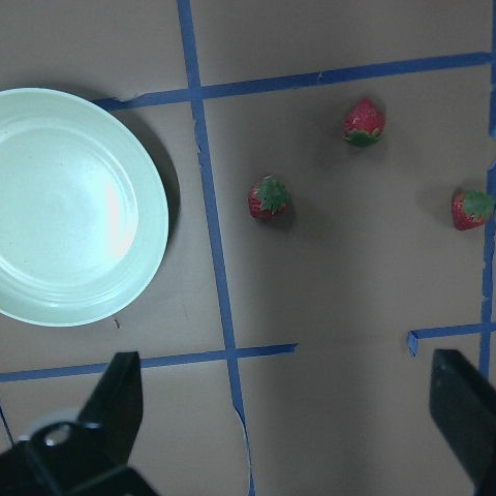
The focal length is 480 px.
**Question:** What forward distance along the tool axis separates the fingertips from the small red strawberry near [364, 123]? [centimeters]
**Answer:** 22.7 centimeters

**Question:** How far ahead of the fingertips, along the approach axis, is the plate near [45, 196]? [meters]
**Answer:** 0.250 meters

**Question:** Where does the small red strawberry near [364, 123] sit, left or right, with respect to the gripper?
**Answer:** Right

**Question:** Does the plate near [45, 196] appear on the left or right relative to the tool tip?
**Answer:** Left

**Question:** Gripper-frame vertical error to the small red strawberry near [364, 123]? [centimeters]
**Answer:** Up by 8.6 centimeters

